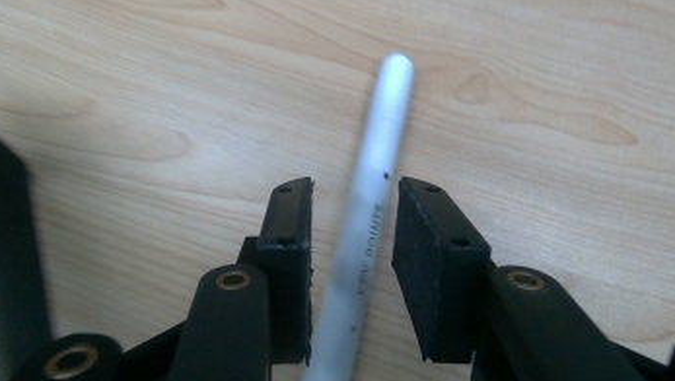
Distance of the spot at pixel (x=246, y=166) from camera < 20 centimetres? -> Yep
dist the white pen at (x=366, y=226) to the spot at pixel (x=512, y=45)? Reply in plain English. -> Roughly 9.8 centimetres.
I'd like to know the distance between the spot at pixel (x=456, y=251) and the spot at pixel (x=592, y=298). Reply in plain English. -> I get 8.6 centimetres.
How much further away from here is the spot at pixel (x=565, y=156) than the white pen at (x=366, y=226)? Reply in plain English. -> My estimate is 2.4 centimetres.
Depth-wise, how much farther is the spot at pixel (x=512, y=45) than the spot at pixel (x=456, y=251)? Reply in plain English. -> The spot at pixel (x=512, y=45) sits 9.3 centimetres further back.
